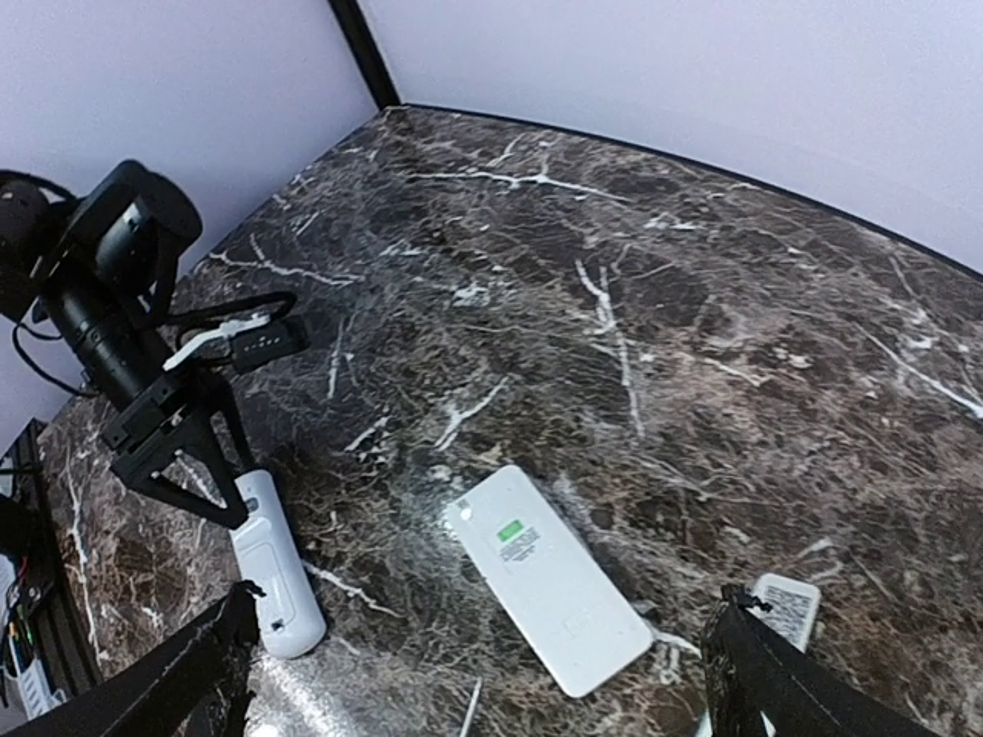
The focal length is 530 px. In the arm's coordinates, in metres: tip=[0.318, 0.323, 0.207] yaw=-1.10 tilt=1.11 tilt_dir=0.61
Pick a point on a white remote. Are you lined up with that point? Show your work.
White remote: pixel (287, 613)
Where the gripper would land if lowered vertically: (572, 678)
Error right in the picture ~ -0.171 m
Error up in the picture ~ 0.037 m
Picture right, in the arm's axes = (cos(yaw), sin(yaw)) = (cos(-1.10), sin(-1.10)) = (0.454, -0.891)
Picture up, in the arm's axes = (-sin(yaw), cos(yaw)) = (0.891, 0.454)
Move = error right * picture right + error up * picture up = -0.171 * (0.454, -0.891) + 0.037 * (0.891, 0.454) = (-0.045, 0.169) m
Goal = tip + move = (0.318, 0.323) + (-0.045, 0.169) = (0.273, 0.492) m
Distance to move = sqrt((-0.045)**2 + 0.169**2) = 0.175 m
Lined up (within 0.02 m)? 0.175 >= 0.02, so no
